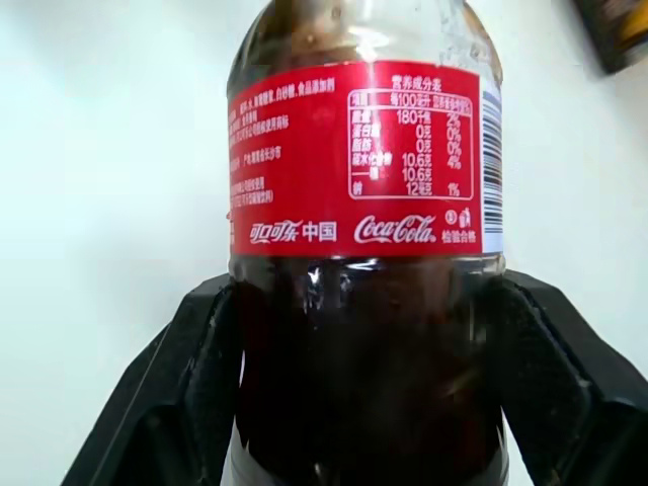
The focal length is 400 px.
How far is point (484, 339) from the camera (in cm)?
7.7
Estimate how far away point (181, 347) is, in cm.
6.7
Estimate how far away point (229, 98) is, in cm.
8.7
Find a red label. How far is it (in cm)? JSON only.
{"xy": [356, 157], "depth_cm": 6.8}
